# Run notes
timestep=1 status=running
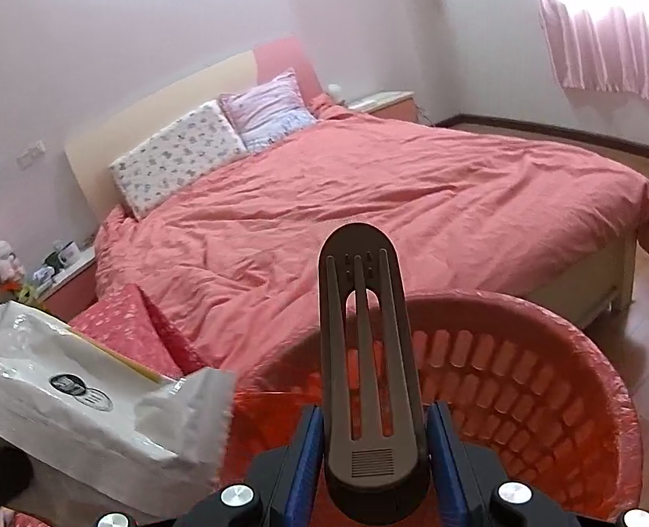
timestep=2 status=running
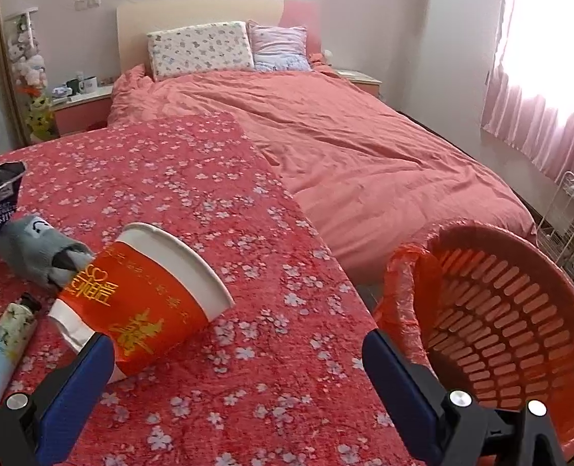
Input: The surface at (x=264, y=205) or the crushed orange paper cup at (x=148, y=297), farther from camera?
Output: the surface at (x=264, y=205)
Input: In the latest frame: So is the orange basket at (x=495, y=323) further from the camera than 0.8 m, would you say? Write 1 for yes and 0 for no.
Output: 0
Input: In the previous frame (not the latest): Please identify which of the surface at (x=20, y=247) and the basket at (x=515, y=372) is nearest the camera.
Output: the basket at (x=515, y=372)
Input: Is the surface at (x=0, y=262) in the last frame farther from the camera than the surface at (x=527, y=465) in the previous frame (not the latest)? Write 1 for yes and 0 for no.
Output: 0
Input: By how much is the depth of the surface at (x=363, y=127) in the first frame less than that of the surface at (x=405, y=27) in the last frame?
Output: 0.54 m
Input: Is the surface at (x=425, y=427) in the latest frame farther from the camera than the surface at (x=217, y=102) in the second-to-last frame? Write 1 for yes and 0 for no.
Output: 0
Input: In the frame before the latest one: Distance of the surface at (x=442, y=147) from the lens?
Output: approx. 1.30 m
